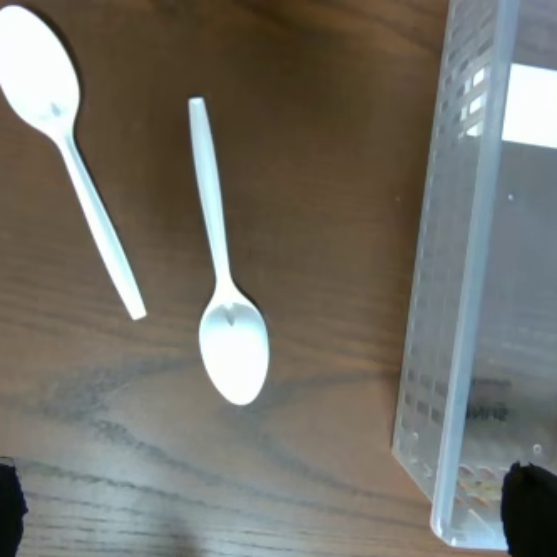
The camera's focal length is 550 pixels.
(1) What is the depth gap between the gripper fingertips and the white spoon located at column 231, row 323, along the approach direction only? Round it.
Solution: 0.19 metres.
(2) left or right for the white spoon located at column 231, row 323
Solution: My answer: left.
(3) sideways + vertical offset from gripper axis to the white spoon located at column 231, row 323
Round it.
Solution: You'd move 0.01 metres to the left and 0.07 metres down.
